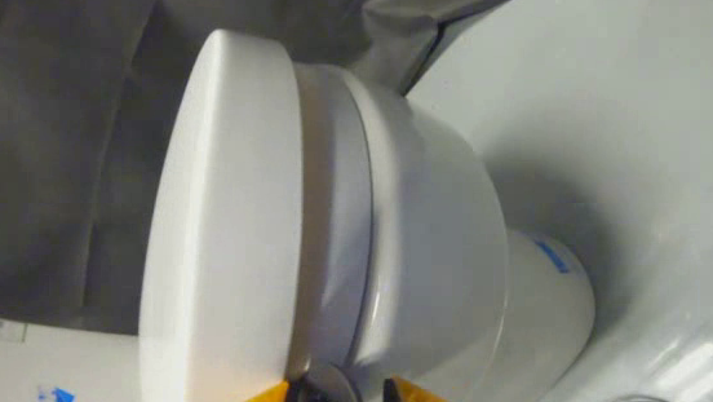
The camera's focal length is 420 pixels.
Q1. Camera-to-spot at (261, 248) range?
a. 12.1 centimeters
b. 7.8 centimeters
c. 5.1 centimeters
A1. a.

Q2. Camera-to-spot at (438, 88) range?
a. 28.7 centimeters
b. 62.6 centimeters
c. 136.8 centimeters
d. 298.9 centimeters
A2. b.

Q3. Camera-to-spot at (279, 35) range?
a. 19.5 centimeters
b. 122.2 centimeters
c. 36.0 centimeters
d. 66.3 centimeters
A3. d.

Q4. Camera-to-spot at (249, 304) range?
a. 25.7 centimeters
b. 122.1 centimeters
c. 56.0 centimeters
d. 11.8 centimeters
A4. d.

